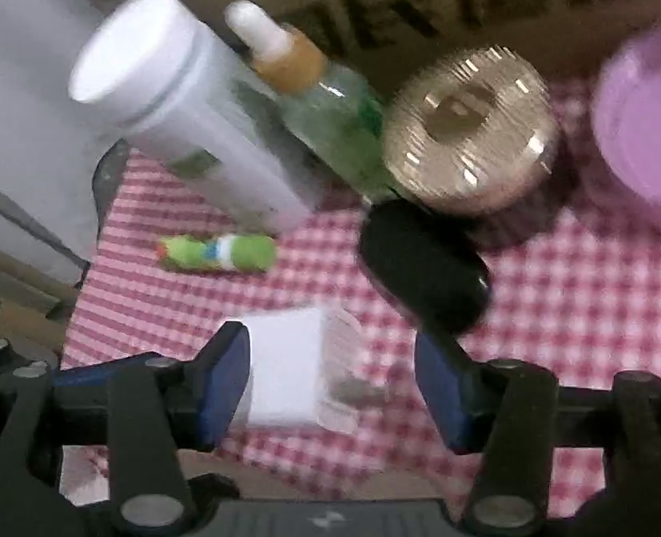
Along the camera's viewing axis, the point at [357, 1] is 19 centimeters out.
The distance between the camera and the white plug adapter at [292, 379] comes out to 19 centimeters.
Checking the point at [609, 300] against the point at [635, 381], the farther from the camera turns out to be the point at [609, 300].
